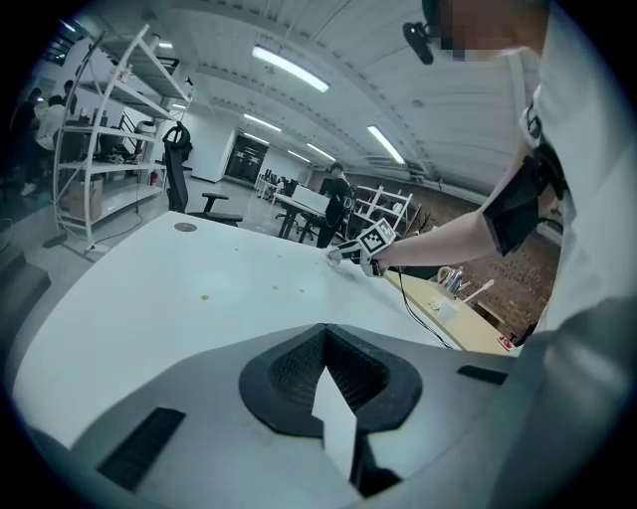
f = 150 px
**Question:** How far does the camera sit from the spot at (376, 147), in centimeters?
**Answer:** Looks like 342.5 centimeters.

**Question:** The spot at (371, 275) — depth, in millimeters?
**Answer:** It's 443 millimeters away.

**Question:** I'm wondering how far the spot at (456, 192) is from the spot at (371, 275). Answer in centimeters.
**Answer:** About 374.0 centimeters.

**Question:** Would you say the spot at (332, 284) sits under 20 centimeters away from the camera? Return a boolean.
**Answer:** false

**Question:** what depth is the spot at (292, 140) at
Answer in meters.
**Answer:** About 4.979 meters.

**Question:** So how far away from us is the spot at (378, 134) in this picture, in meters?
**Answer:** It's 2.235 meters away.

